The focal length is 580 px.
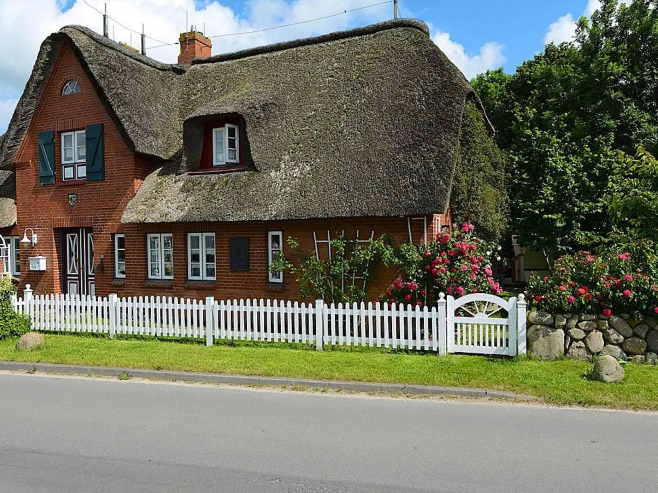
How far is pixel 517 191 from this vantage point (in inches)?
840

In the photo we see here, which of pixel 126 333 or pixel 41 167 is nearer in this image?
pixel 126 333

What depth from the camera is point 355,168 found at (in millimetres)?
13048

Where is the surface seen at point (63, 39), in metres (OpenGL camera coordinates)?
(-7.60, 5.94, -16.30)

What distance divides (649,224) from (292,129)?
828cm

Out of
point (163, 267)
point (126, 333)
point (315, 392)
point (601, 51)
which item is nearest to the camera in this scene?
point (315, 392)

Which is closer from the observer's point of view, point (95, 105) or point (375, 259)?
point (375, 259)

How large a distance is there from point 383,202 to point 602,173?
11458 millimetres

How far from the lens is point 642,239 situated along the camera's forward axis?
436 inches

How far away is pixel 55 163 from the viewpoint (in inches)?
662

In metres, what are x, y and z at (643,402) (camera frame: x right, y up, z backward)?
(4.08, -2.02, -7.60)

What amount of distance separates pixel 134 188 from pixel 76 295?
369 centimetres

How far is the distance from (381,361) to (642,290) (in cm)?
445

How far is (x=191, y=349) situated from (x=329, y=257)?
12.4ft

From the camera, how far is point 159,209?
14.7 meters

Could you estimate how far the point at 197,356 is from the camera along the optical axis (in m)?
10.7

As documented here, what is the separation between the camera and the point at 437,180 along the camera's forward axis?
39.9 ft

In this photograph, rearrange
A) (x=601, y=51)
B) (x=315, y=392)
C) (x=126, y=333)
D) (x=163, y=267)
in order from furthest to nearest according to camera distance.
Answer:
(x=601, y=51) > (x=163, y=267) > (x=126, y=333) > (x=315, y=392)

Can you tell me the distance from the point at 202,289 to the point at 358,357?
601 centimetres

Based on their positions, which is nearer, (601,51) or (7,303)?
(7,303)

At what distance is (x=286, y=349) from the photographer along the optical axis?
11.4 meters

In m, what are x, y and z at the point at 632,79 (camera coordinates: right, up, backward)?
(11.24, 6.22, -21.50)

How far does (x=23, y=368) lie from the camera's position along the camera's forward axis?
1039cm
